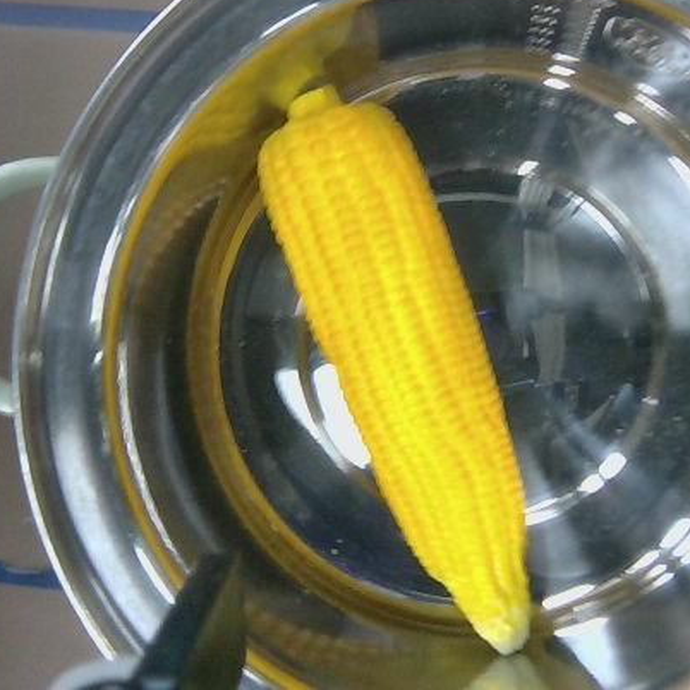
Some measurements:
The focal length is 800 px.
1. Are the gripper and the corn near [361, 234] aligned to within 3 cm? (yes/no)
no
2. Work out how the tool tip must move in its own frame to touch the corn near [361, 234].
3.0 cm to the left, 6.3 cm up, 8.0 cm forward
